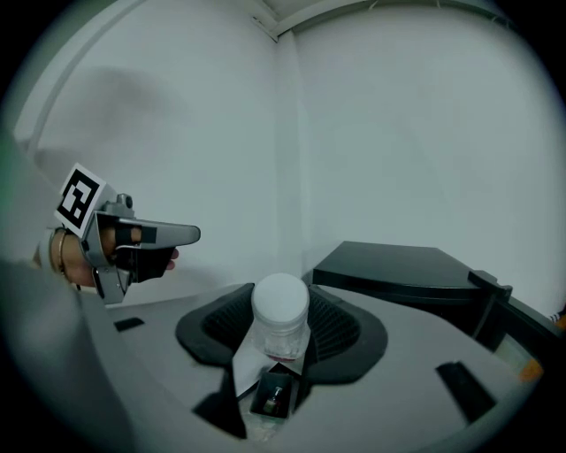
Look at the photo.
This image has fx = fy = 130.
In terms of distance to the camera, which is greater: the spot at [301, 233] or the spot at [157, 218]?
the spot at [301, 233]
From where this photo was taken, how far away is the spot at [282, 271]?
approx. 67.0 cm
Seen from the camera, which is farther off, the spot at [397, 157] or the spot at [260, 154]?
the spot at [260, 154]
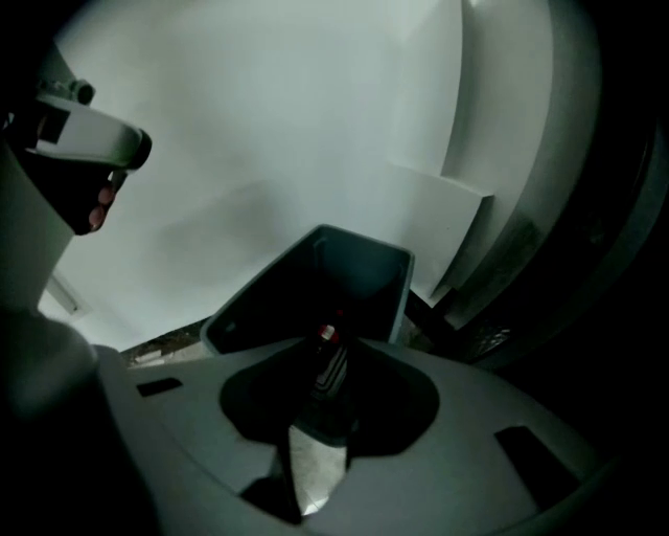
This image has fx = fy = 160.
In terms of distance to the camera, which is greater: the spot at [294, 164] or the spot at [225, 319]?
the spot at [294, 164]
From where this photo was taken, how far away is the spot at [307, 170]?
approx. 29.1 cm
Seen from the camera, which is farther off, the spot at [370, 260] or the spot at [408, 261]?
the spot at [370, 260]
